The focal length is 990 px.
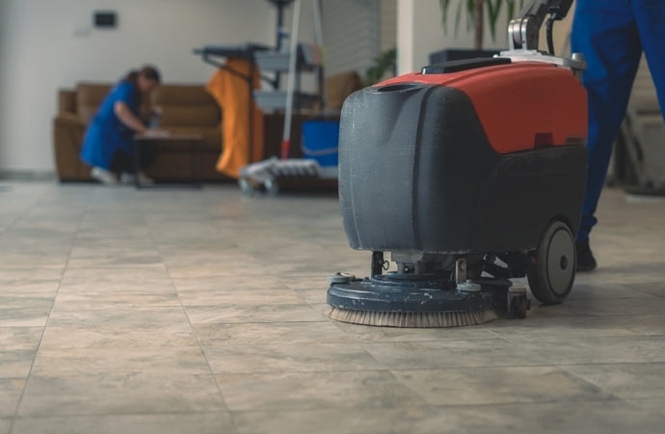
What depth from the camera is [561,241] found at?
1947mm

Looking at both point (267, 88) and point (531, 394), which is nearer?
point (531, 394)

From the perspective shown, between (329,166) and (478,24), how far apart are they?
4.68 ft

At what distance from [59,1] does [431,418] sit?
29.4 feet

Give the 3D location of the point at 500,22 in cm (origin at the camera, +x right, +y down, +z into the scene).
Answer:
(86, -99, 507)

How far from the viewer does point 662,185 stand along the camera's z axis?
236 inches

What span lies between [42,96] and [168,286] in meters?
7.53

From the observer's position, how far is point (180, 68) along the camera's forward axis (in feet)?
31.4

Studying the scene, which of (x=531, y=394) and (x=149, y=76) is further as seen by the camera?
(x=149, y=76)

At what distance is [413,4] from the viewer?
4965 millimetres

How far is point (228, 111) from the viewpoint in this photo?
655cm

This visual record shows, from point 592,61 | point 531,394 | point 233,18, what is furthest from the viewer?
point 233,18

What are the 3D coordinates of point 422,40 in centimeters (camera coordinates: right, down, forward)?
(45, -88, 497)

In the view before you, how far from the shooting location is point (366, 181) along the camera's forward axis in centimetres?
178

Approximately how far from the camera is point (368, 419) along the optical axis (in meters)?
1.16

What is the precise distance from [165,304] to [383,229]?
0.52 metres

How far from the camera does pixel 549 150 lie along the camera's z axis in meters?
1.84

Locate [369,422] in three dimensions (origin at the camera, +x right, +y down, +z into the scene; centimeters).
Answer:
(4, 24, 114)

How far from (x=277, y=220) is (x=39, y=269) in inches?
67.3

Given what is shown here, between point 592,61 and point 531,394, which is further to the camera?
point 592,61

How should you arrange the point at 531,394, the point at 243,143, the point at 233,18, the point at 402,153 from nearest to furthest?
the point at 531,394 → the point at 402,153 → the point at 243,143 → the point at 233,18

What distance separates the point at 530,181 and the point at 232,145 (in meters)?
4.82

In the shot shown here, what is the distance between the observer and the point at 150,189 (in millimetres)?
6922
